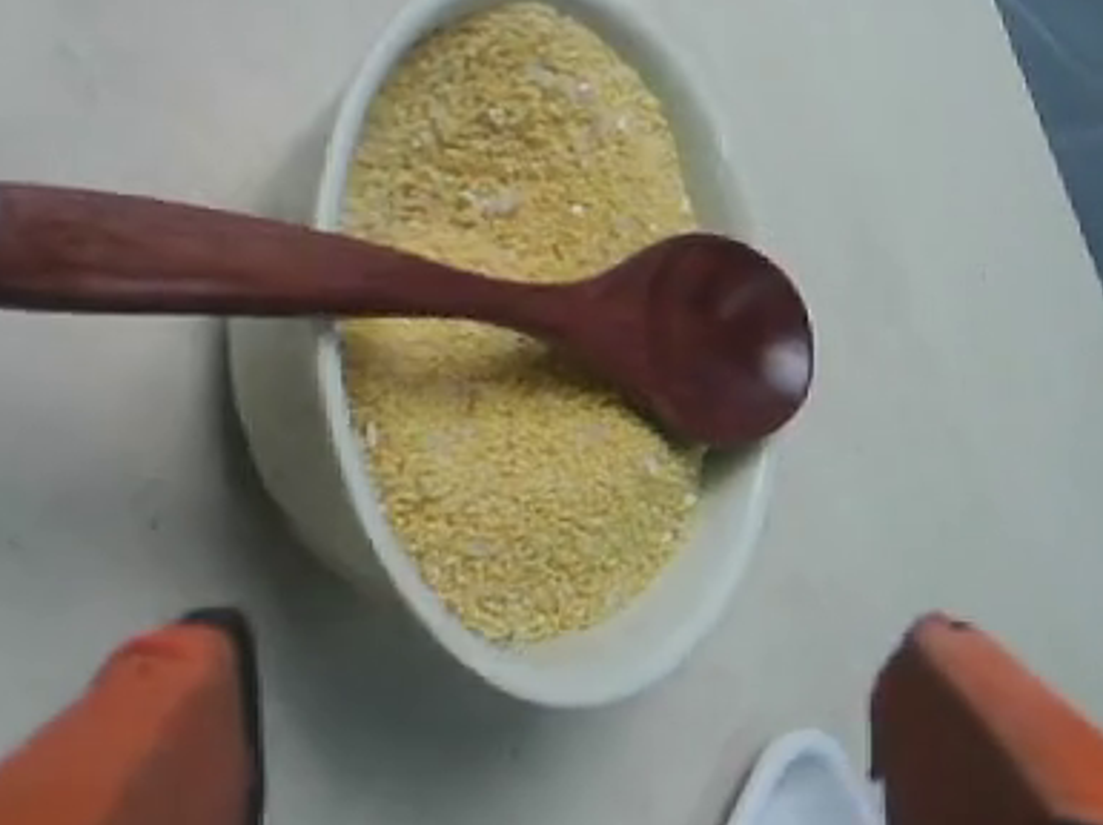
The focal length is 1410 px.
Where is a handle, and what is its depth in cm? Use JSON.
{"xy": [7, 244], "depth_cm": 15.7}
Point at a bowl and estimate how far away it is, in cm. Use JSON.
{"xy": [285, 359], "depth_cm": 20.7}
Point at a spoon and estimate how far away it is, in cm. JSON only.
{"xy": [694, 322], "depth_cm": 26.1}
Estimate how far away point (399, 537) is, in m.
0.218
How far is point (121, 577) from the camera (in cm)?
22.8
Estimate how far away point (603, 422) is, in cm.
25.0
